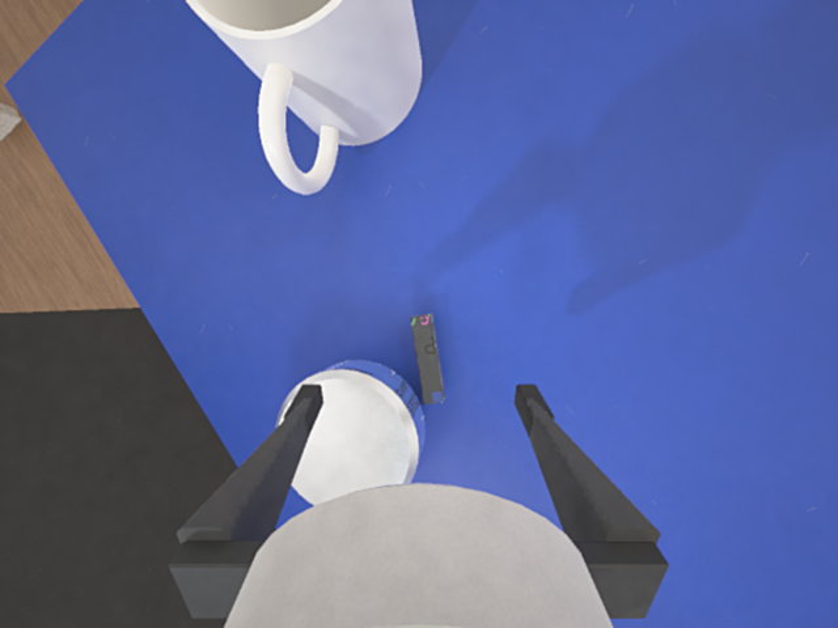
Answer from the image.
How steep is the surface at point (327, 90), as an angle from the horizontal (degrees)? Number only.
90
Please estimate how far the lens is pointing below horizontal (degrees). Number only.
80
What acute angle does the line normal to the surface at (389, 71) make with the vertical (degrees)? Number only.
89
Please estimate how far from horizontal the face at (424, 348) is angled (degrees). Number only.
0
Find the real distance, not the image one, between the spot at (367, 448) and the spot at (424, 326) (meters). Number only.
0.07
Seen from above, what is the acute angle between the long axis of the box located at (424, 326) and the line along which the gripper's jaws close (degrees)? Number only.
81
